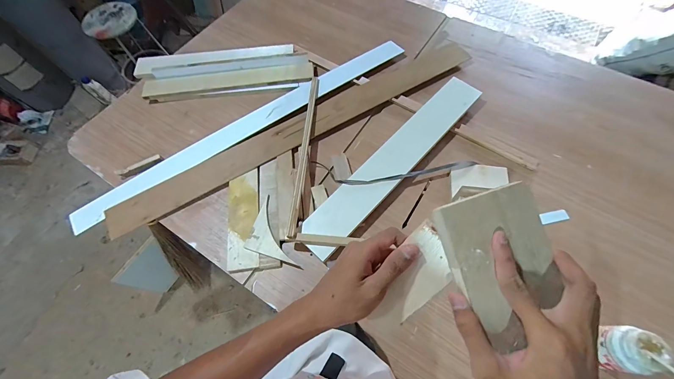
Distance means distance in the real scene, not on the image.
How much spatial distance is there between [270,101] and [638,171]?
1091 mm

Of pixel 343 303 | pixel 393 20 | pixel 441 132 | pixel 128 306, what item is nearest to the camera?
pixel 343 303

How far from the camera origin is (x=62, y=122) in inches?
71.56

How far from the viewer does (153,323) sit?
1.352m

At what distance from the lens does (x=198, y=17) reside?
215.9 centimetres

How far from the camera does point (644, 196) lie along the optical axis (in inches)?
29.43

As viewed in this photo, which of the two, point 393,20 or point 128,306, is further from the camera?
point 128,306

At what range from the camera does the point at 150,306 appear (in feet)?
4.495

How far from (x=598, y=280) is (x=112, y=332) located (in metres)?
1.837

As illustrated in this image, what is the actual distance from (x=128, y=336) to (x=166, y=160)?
1.019 metres

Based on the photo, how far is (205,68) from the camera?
0.963 meters

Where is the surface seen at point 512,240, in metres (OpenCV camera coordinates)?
(0.161, 0.047, 0.263)

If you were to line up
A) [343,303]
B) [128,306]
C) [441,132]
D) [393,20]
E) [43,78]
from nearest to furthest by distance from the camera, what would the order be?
[343,303] < [441,132] < [393,20] < [128,306] < [43,78]

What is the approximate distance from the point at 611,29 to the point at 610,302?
2.154 m

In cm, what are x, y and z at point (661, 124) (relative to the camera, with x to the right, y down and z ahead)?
(94.6, -19.0, 83.5)

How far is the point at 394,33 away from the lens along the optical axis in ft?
3.526

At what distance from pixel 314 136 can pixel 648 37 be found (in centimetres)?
211.0

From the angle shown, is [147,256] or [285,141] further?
[147,256]

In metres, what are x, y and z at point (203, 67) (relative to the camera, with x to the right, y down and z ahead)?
(-0.452, -0.412, 0.965)

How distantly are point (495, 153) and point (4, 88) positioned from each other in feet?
8.337

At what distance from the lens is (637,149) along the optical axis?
82.8cm

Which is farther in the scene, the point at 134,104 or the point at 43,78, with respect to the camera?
the point at 43,78

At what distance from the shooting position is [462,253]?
253 millimetres
